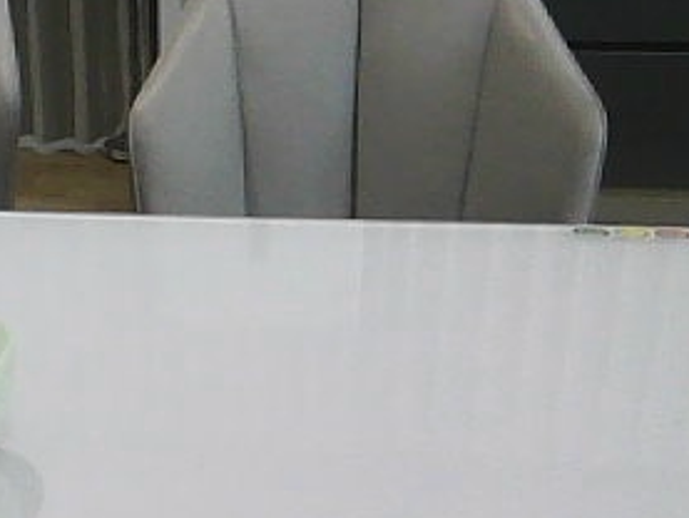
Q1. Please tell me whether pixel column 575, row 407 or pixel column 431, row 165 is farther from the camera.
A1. pixel column 431, row 165

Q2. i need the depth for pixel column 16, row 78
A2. about 135.1 cm

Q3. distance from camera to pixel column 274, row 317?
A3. about 73.8 cm

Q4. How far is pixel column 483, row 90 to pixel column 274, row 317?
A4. about 63.9 cm

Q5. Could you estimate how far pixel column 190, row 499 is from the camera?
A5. about 52.7 cm

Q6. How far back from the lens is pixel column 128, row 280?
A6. about 78.6 cm

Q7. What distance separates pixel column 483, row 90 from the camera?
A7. about 131.5 cm

